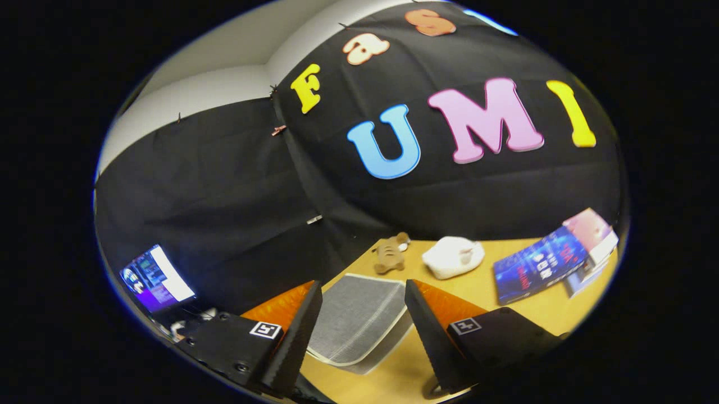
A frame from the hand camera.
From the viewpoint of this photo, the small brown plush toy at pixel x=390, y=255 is 71 cm away.
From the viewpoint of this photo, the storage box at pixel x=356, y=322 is 31 cm away.
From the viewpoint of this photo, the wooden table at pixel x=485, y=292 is 38 cm away.
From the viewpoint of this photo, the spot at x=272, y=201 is 105 cm away.
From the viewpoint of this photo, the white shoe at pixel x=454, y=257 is 48 cm away.
